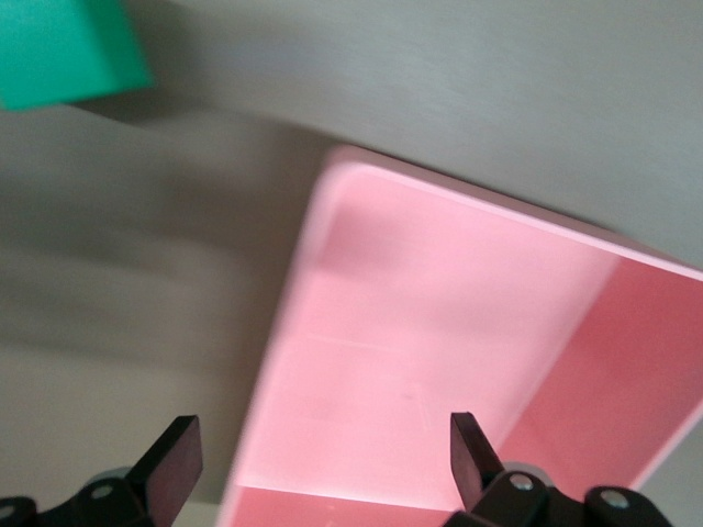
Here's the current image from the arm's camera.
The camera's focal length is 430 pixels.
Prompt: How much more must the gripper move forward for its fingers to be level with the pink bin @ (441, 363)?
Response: approximately 0.161 m

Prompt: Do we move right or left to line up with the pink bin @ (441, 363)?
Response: right

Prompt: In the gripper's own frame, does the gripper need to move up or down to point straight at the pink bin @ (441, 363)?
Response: down

